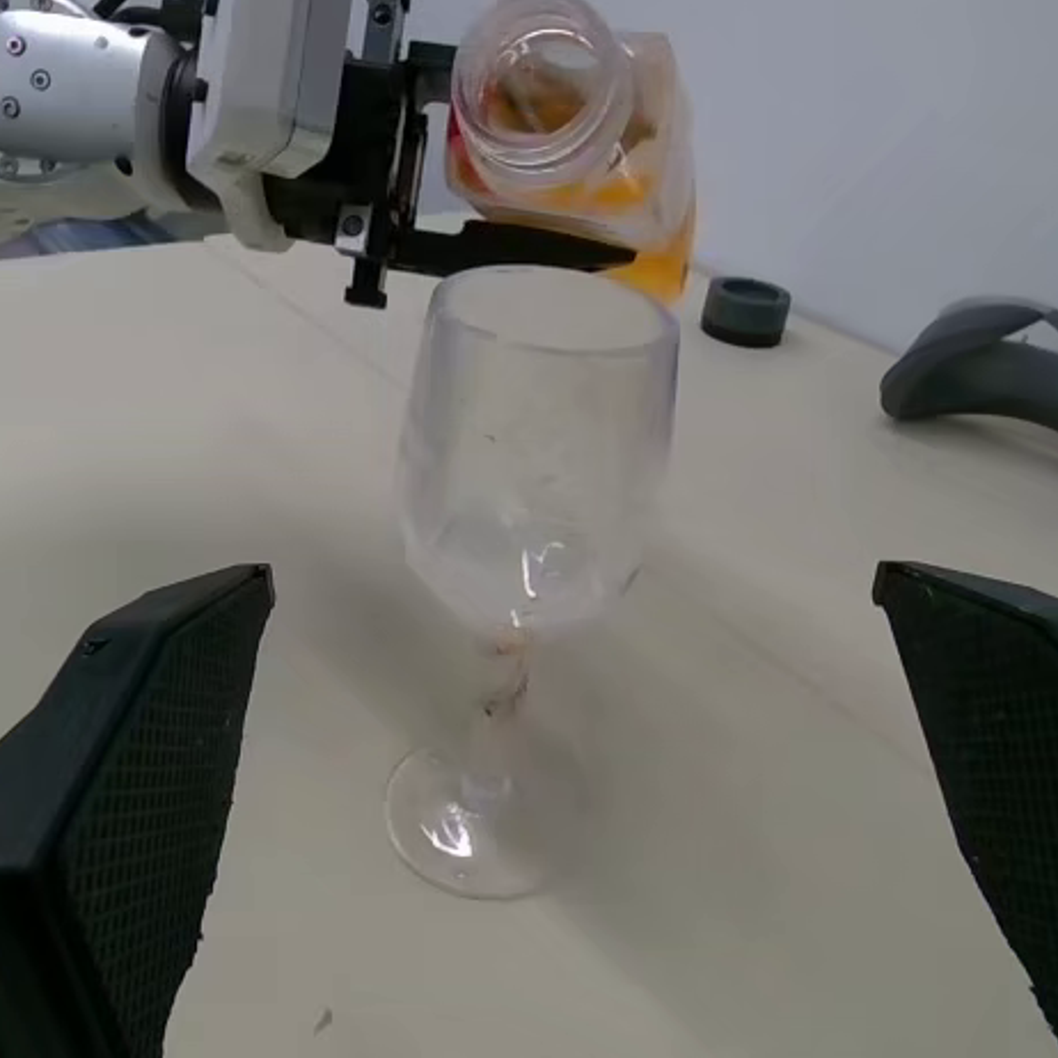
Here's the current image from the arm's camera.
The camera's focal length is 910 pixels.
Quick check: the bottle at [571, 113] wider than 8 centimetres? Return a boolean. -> False
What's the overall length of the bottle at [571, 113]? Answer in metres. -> Around 0.073 metres
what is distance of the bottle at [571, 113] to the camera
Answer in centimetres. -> Around 23.0 centimetres
